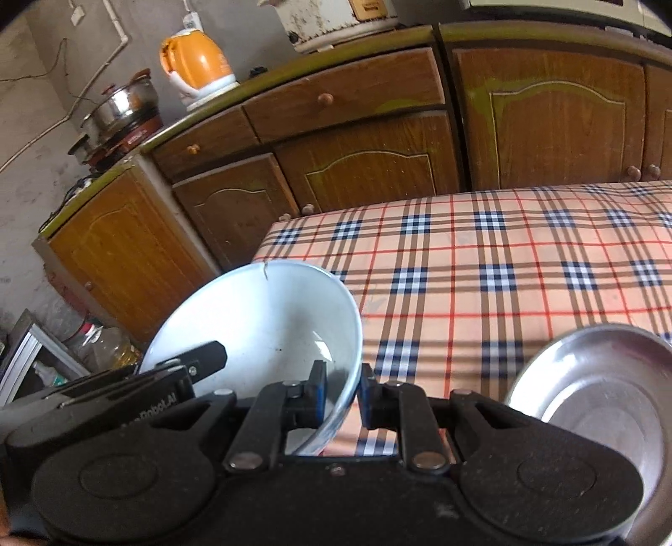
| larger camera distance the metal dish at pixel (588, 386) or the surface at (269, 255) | surface at (269, 255) |
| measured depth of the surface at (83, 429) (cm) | 6.6 |
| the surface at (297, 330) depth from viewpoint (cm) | 17.8 |
